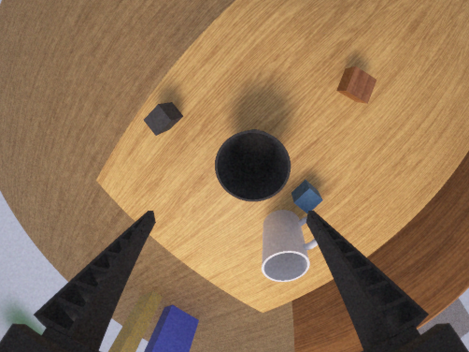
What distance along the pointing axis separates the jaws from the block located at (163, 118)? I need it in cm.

16.1 cm.

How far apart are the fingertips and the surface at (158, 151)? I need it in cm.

24.6 cm.

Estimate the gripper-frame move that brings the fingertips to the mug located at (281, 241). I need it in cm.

Right: 6.8 cm, down: 11.3 cm, forward: 10.7 cm.

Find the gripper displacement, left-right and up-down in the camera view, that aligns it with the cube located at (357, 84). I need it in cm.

Right: 16.4 cm, up: 9.4 cm.

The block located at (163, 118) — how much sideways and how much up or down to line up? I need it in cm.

Left: 9.1 cm, up: 4.3 cm.

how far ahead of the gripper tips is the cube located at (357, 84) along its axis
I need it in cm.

13.3 cm.

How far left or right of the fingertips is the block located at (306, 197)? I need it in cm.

Right: 11.0 cm.

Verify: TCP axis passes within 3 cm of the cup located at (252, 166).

No.

